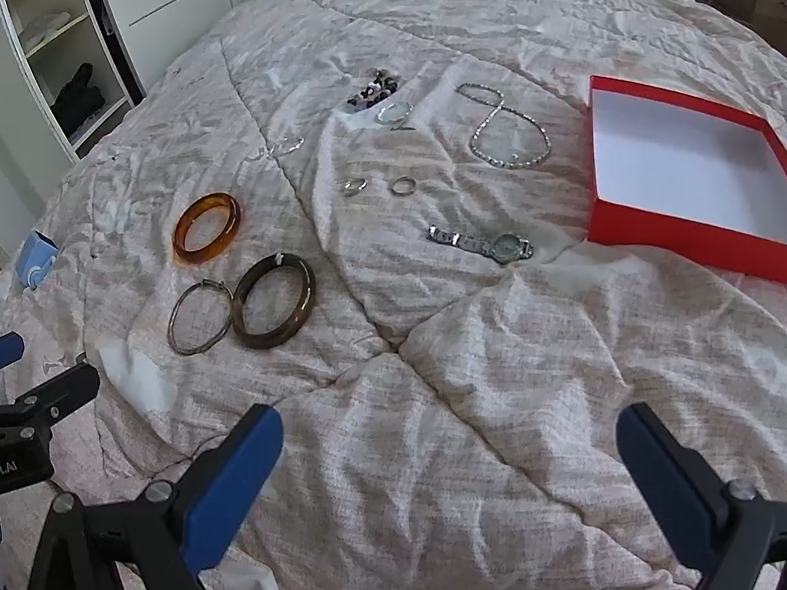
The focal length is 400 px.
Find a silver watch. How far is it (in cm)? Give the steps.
Location: (504, 249)
Edge pixels: (435, 242), (533, 252)
Size in the image = sqrt((533 - 435)^2 + (252 - 242)^2) = 99 px
Real size: about 6.7 cm
Depth = focal length * real size / size in the image = 400 * 6.7 / 99 = 27.1 cm
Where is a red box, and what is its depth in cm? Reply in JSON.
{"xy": [690, 176], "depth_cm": 29.8}
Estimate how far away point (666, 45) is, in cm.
49.6
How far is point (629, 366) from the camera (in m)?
0.202
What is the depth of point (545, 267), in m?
0.239
